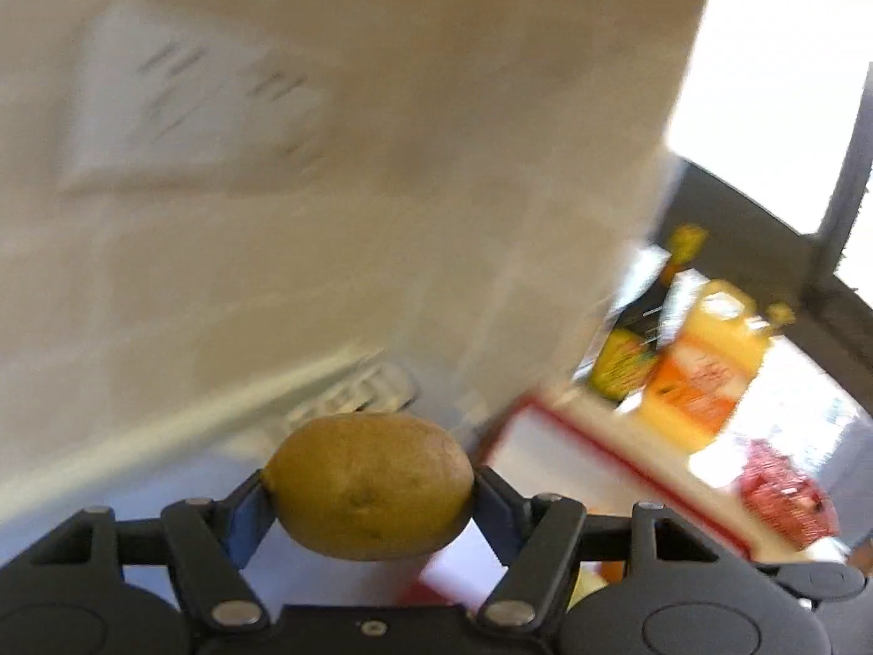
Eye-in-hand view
Compared with the left side of the image, does the right side show less or more of the orange jug? more
Should the operator aim the camera further left or right to push the orange jug out of the frame sooner? left
To crop this photo so the dark bottle at [641, 309] is cut out but the kiwi stays in, which side should be trimmed: right or left? right
In the camera's image, would moving the kiwi straight to the left head it toward the dark bottle at [641, 309]? no
A time-of-flight sensor at the camera times light round trips. Which gives the shorter round trip: the kiwi or the dark bottle at [641, 309]? the kiwi
